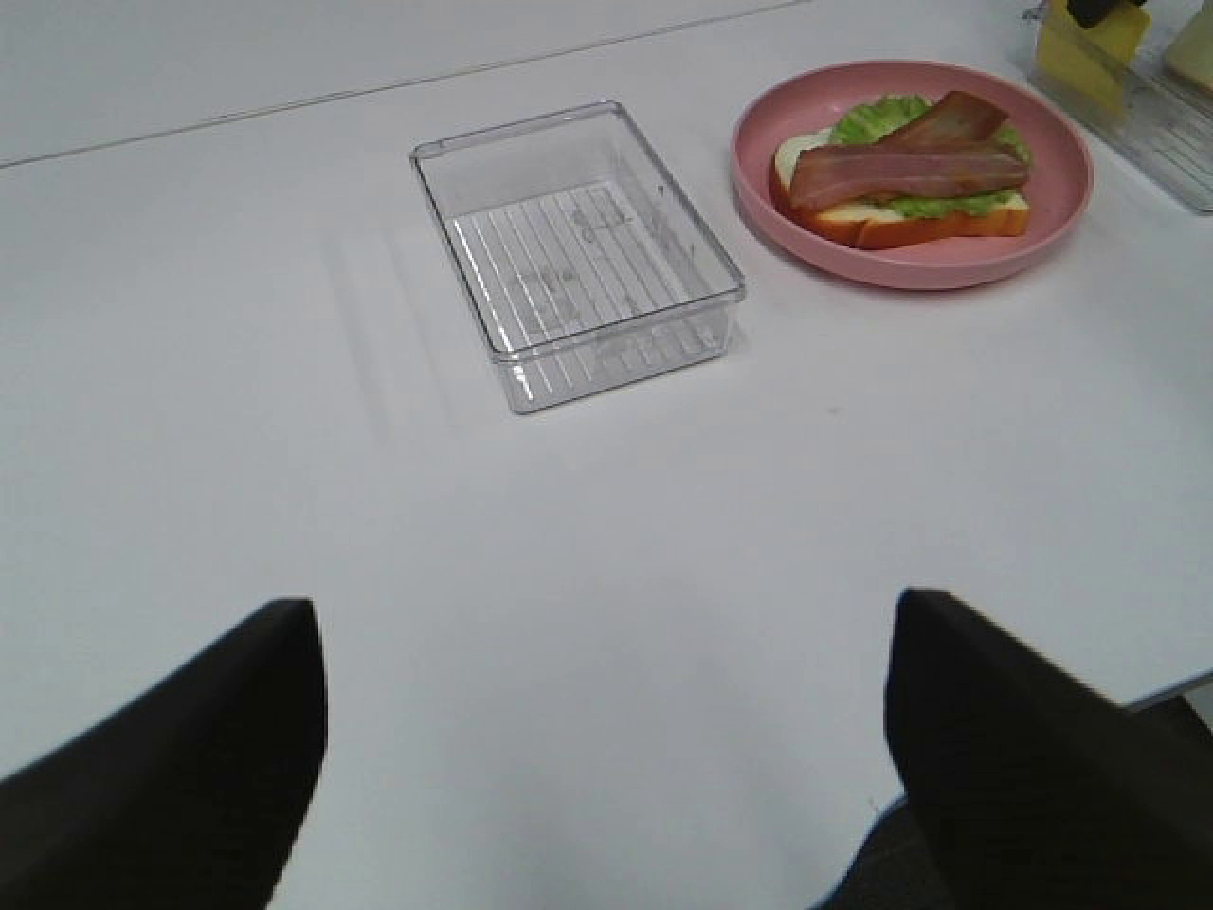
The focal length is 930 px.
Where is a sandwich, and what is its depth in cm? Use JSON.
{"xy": [906, 171], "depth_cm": 54.1}
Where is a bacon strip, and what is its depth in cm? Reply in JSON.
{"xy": [831, 175], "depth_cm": 54.1}
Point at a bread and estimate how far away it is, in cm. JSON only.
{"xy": [865, 226], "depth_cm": 53.2}
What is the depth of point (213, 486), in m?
0.452
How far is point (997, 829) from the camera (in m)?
0.094
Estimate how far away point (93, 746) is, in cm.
8.3
